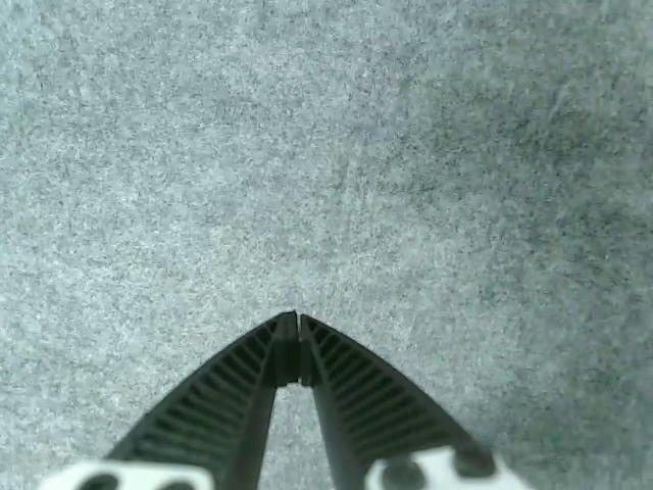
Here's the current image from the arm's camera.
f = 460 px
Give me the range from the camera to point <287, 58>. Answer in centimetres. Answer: ~22.5 cm
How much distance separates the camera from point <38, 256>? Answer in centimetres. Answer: ~25.1 cm
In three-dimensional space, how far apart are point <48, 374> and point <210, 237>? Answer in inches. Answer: ~4.9 in
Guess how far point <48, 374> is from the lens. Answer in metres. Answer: ~0.263 m
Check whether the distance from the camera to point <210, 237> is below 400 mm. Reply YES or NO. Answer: YES
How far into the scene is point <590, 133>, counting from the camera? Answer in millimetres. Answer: ~223 mm
